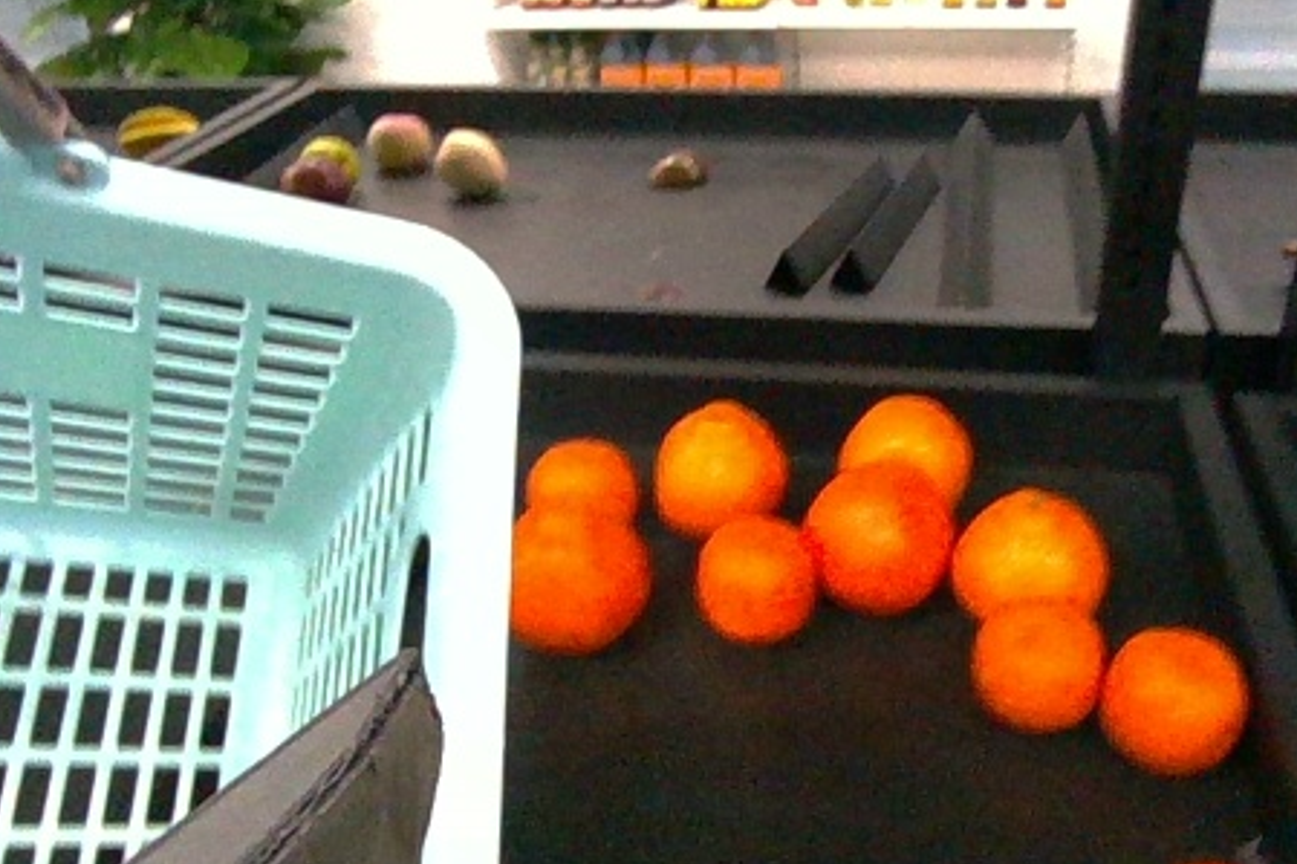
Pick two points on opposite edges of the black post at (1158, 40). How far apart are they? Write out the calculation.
Physical size ≈ 4.7 cm
Edges: (1131, 37), (1203, 47)
Apparent size = sqrt((1203 - 1131)^2 + (47 - 37)^2) = 73 px
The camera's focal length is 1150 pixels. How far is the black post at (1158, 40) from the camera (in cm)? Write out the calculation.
Distance = focal length * physical size / apparent size = 1150 * 4.7 / 73 = 74.0 cm
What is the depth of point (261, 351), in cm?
34.6
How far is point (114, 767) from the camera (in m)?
0.402
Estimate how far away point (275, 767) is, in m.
0.082
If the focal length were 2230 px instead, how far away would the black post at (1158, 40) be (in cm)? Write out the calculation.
Distance = focal length * physical size / apparent size = 2230 * 4.7 / 73 = 143.6 cm
